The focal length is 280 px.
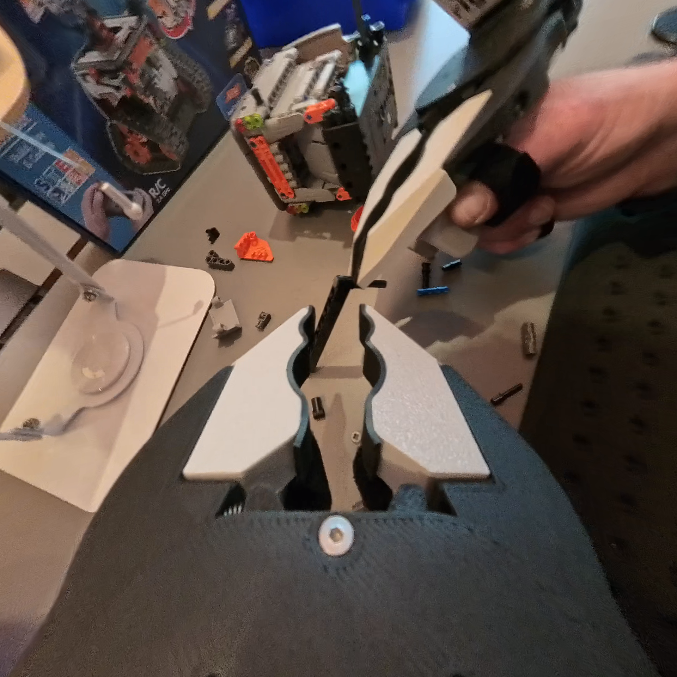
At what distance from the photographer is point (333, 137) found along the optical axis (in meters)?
0.199

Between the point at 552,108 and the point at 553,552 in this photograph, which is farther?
the point at 552,108

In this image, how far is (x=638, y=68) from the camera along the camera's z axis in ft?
0.460

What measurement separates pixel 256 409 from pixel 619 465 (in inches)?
7.84

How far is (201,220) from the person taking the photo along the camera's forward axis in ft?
1.074

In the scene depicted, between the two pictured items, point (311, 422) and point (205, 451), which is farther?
point (311, 422)

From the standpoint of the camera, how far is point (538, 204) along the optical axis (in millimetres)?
169

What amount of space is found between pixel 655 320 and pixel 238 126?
31.3cm

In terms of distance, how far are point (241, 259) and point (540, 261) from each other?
0.888 feet

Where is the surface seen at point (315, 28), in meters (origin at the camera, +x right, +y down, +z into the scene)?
(-0.032, -0.436, 0.400)

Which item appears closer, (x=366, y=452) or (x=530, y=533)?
(x=530, y=533)

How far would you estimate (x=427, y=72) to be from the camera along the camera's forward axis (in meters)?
0.340

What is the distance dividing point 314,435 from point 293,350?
0.440ft

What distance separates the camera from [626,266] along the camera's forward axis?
19.2cm

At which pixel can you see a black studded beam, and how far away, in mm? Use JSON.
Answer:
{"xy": [328, 326], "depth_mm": 177}

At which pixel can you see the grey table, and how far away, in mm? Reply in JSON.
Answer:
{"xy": [205, 183], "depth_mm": 350}

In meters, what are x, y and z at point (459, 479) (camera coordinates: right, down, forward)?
(0.027, 0.031, 0.062)

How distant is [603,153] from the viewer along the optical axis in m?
0.143

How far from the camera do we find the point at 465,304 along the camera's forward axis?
0.746ft
